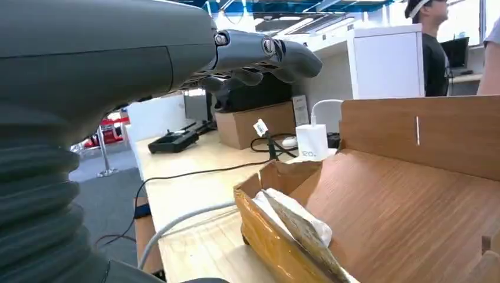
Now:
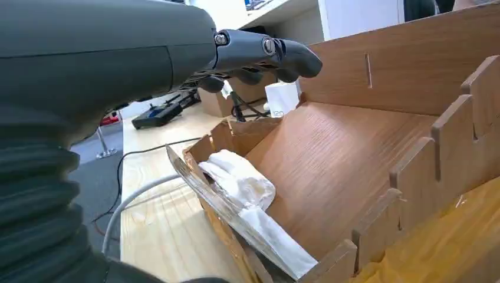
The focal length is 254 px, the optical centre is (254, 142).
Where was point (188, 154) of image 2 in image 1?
[239, 190]
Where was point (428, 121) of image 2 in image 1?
[480, 183]
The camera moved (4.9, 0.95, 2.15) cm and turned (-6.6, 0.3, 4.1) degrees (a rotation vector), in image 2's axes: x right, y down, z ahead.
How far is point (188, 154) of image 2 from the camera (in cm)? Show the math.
Same point in image 1: (239, 190)
Lens distortion: small
With the camera's turn undone = (239, 190) rotated by (6.6, -0.3, -4.1) degrees = (240, 161)
Parallax in x = 240 - 188 = 52 px
Pixels from centre = 240 - 254 = -14 px
Depth = (focal length * move right - pixels from centre * move ahead) / parallax = (254 * 4.9 - (-14) * 2.15) / 52 = (1244.6 - (-30.1)) / 52 = 1274.7 / 52 = 24.5 cm
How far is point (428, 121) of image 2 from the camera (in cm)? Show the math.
Same point in image 1: (480, 183)
Lens distortion: small
With the camera's turn undone = (480, 183) rotated by (6.6, -0.3, -4.1) degrees = (477, 137)
Parallax in x = 477 - 428 = 49 px
Pixels from centre = 477 - 254 = 223 px
Depth = (focal length * move right - pixels from centre * move ahead) / parallax = (254 * 4.9 - 223 * 2.15) / 49 = (1244.6 - 479.45) / 49 = 765.15 / 49 = 15.6 cm
